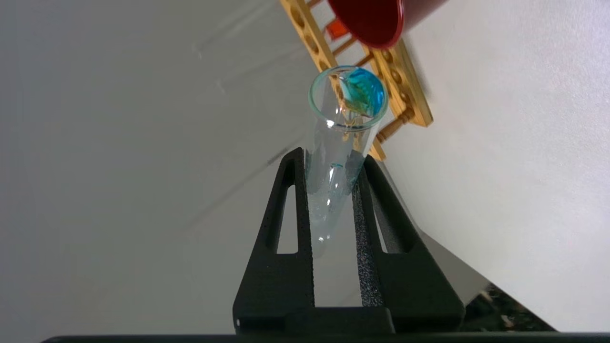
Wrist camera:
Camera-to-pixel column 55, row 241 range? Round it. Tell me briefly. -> Maybe 51 cm.
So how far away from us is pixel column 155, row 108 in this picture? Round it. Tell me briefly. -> About 48 cm.
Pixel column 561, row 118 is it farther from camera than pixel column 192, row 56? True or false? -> false
